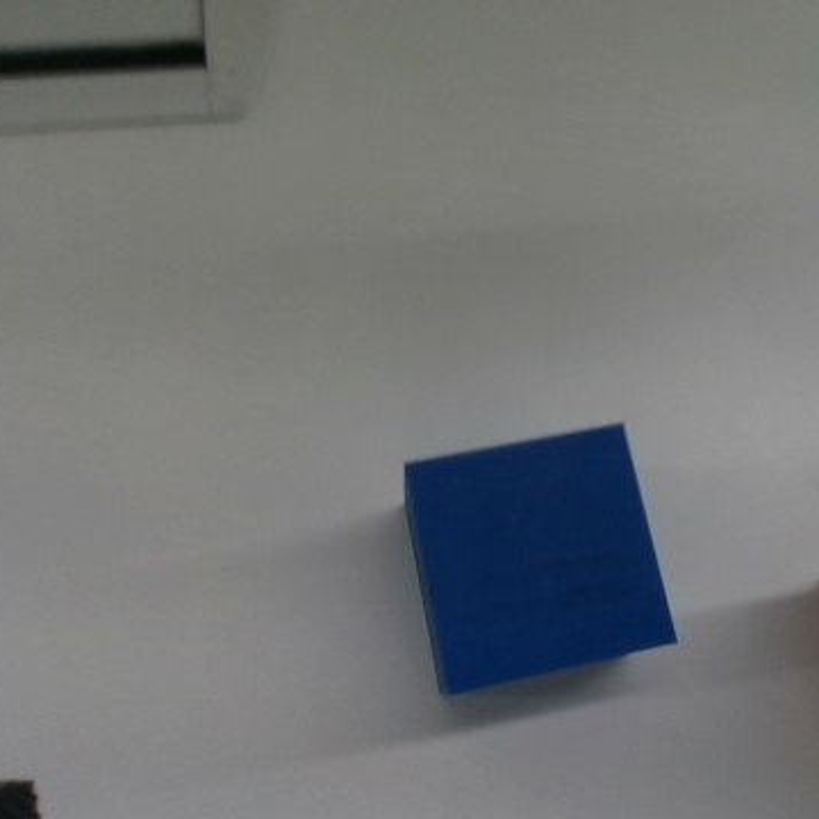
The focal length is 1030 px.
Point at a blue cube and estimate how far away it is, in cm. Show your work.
Pixel: (535, 565)
Opposite edges: (419, 582), (649, 536)
Apparent span = √((649 − 419)² + (582 − 536)²) = 235 px
Real span ≈ 4.9 cm
Distance from the camera = focal length × real span ÷ apparent span = 1030 × 4.9 ÷ 235 = 21.5 cm
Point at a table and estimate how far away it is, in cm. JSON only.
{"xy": [144, 410], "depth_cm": 27.2}
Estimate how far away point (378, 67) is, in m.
0.294
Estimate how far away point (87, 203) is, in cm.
28.2
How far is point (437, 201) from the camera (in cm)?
28.7
